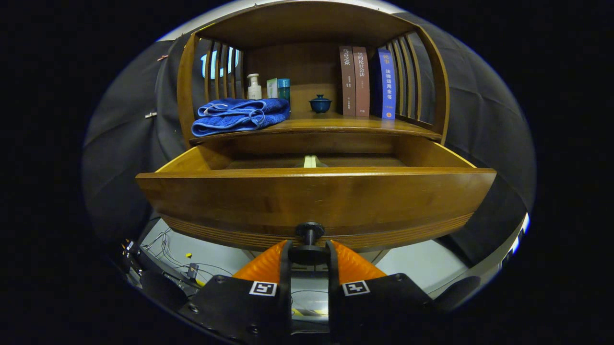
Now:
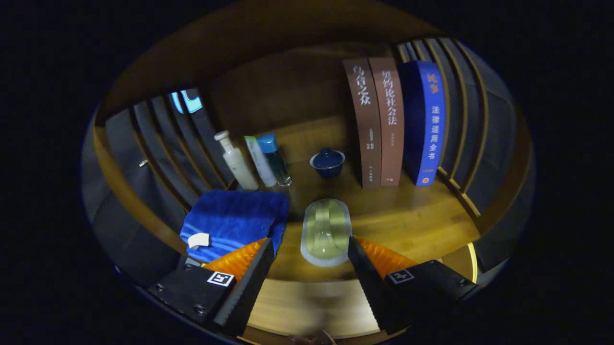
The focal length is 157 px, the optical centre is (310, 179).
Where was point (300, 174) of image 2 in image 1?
[298, 112]
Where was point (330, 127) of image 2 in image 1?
[325, 89]
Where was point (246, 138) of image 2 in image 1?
[268, 81]
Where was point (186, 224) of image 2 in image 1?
[210, 104]
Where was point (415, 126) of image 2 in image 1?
[378, 81]
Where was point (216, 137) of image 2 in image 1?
[250, 75]
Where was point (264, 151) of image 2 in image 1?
[279, 86]
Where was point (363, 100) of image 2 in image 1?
[346, 63]
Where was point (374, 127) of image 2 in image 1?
[351, 75]
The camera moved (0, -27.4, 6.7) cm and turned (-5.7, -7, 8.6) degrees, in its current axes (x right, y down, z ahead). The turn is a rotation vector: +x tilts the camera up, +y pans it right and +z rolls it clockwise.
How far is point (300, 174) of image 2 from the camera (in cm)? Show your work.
In image 1: (298, 112)
Lens distortion: too large to triangulate
Depth by eye ≈ 39.1 cm
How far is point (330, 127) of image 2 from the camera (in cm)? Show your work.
In image 1: (325, 89)
Lens distortion: too large to triangulate
Depth by eye ≈ 37.2 cm
